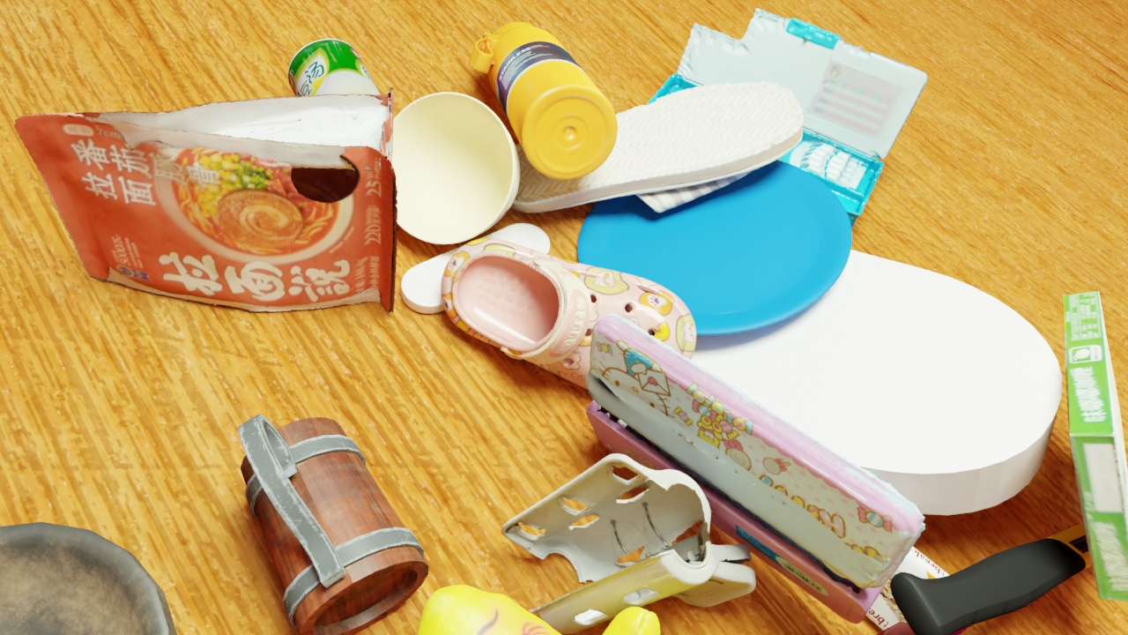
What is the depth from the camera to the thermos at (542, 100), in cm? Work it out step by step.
Edge pixels: (504, 25), (593, 171)
Real span parallel to the image plane ≈ 14.9 cm
Span in the image = sqrt((593 - 504)^2 + (171 - 25)^2) = 171 px
Focal length ≈ 810 px
Distance from the camera = focal length * real span / span in the image = 810 * 14.9 / 171 = 70.6 cm
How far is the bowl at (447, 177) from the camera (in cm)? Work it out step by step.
Edge pixels: (453, 92), (453, 245)
Real span parallel to the image plane ≈ 12.6 cm
Span in the image = 245 - 92 = 153 px
Distance from the camera = focal length * real span / span in the image = 810 * 12.6 / 153 = 66.7 cm
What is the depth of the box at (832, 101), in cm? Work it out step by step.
Edge pixels: (691, 28), (894, 141)
Real span parallel to the image plane ≈ 22.6 cm
Span in the image = sqrt((894 - 691)^2 + (141 - 28)^2) = 232 px
Distance from the camera = focal length * real span / span in the image = 810 * 22.6 / 232 = 78.9 cm
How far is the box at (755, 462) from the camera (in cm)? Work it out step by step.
Edge pixels: (591, 334), (894, 575)
Real span parallel to the image plane ≈ 23.6 cm
Span in the image = sqrt((894 - 591)^2 + (575 - 334)^2) = 387 px
Distance from the camera = focal length * real span / span in the image = 810 * 23.6 / 387 = 49.4 cm
